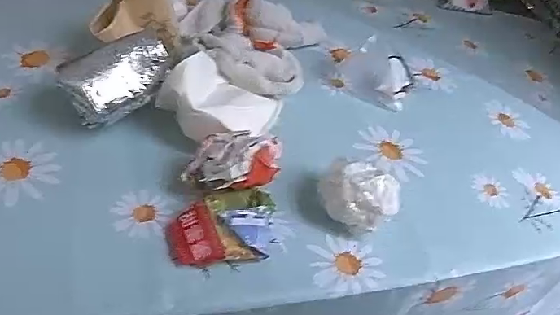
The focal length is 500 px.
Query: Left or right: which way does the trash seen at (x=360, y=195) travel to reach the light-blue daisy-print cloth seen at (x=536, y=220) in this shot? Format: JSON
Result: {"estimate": "right"}
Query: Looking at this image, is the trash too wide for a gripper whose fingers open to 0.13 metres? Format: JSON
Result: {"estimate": false}
